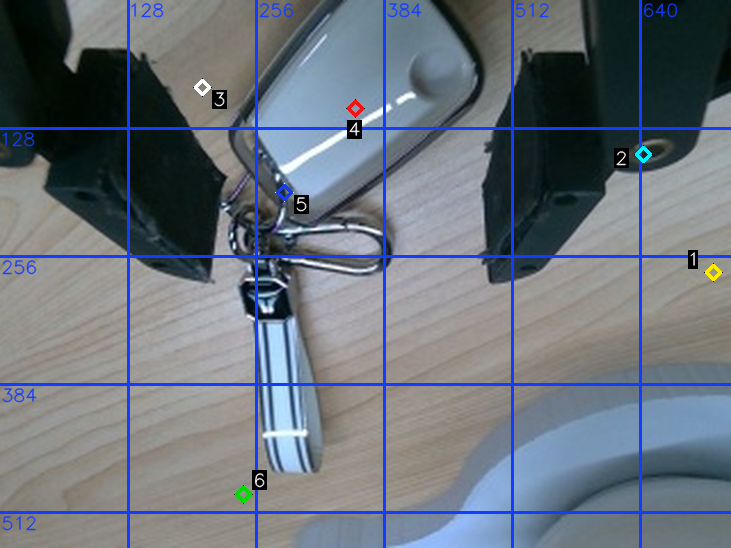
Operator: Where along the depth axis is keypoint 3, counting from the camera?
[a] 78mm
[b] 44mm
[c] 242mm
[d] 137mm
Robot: d
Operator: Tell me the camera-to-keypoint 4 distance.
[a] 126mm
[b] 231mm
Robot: a
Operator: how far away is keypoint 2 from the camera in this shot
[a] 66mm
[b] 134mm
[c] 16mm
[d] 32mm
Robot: a
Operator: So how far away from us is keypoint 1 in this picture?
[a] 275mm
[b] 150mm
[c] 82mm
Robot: b
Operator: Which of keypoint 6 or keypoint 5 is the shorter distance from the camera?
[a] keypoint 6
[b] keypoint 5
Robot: b
